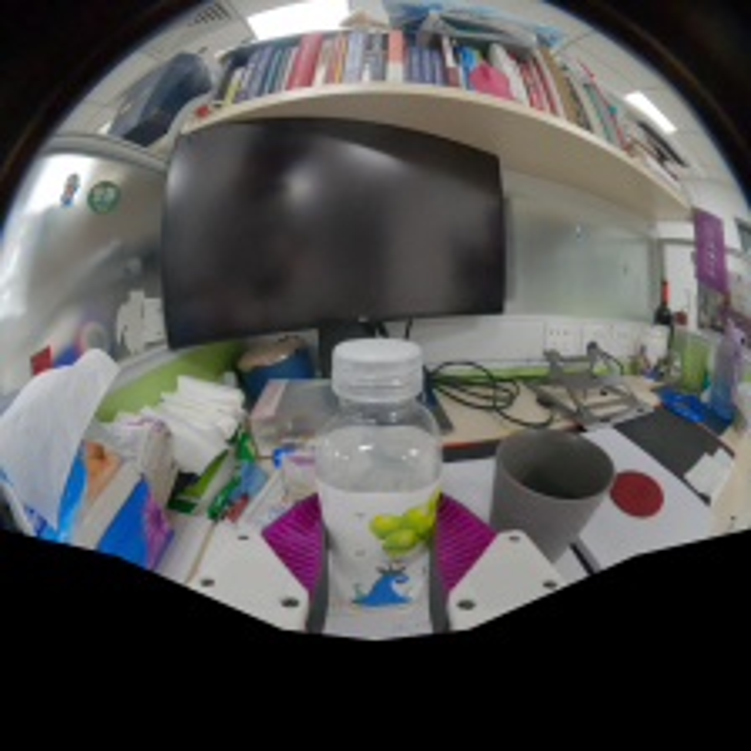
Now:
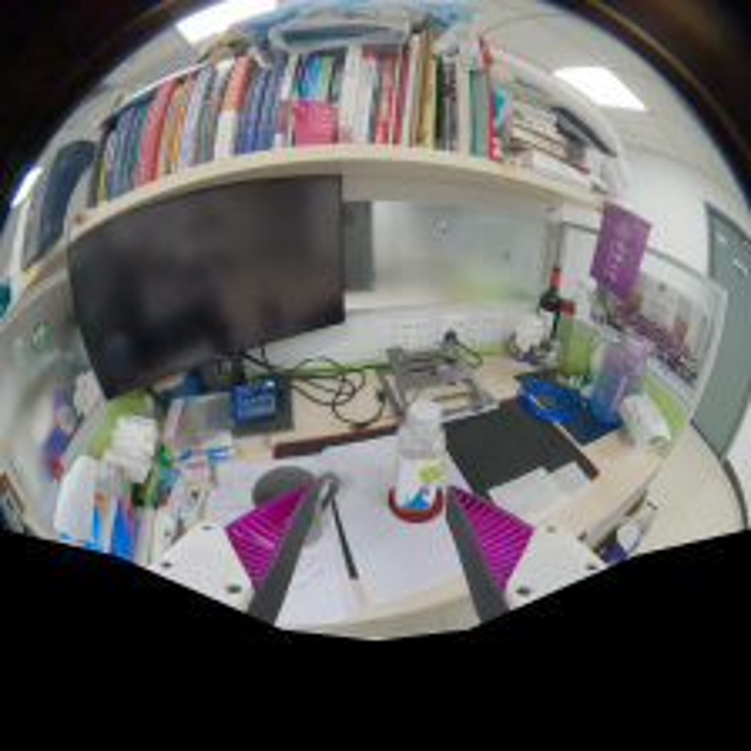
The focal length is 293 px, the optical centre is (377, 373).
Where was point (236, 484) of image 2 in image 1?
[378, 495]
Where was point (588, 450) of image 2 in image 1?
[724, 439]
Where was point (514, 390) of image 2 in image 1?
[656, 399]
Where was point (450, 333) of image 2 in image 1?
[592, 344]
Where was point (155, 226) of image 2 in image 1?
[304, 141]
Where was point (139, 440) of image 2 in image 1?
[210, 410]
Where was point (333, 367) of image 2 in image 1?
[482, 373]
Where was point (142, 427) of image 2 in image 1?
[220, 393]
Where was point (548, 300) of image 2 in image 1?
[661, 314]
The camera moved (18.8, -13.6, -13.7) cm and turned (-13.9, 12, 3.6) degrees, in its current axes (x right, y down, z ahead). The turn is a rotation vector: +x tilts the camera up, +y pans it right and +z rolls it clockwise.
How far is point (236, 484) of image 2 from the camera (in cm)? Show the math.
Same point in image 1: (378, 495)
Lens distortion: too large to triangulate
Depth ≈ 43.8 cm
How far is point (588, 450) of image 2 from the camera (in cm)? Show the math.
Same point in image 1: (724, 439)
Lens distortion: too large to triangulate
Depth ≈ 47.3 cm
